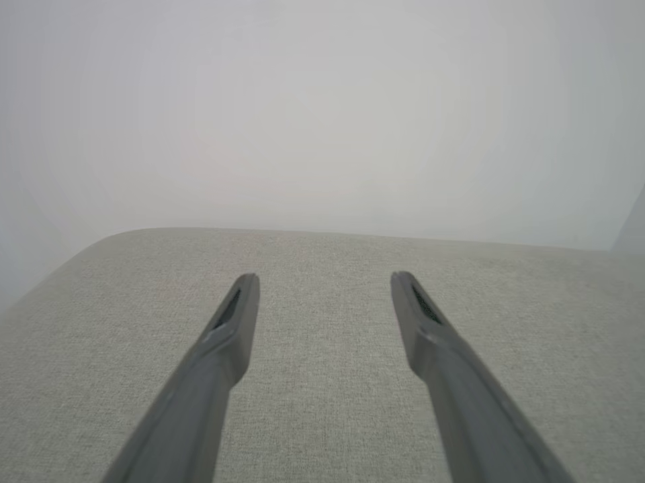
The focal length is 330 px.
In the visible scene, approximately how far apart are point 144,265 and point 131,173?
30.9 centimetres

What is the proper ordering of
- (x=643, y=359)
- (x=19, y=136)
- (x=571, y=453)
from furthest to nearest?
(x=19, y=136) > (x=643, y=359) > (x=571, y=453)

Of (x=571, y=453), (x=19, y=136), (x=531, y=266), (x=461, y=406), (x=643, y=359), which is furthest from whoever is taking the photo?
(x=19, y=136)

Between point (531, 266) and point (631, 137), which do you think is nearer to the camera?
point (531, 266)

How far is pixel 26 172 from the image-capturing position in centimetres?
62.9

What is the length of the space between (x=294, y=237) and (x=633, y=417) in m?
0.41

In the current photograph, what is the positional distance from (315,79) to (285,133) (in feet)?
0.36

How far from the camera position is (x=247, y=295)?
0.321ft

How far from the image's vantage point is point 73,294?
1.209ft

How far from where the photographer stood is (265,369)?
0.27m

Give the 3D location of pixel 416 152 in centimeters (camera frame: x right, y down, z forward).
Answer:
(18.1, -17.2, 63.7)

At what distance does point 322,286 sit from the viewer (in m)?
0.37

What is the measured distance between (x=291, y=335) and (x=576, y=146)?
0.68 m

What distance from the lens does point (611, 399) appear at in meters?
0.26

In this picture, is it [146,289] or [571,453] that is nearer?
[571,453]

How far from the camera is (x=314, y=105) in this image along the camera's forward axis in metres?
0.59

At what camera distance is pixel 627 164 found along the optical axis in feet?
2.17

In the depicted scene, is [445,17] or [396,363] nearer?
[396,363]

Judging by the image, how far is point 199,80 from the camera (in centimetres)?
56.3

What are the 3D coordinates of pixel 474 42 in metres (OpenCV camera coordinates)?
(0.256, -0.337, 0.545)

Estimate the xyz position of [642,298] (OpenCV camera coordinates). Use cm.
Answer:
(38.4, 7.0, 38.5)

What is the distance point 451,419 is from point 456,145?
2.135ft

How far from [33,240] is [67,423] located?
0.65 meters
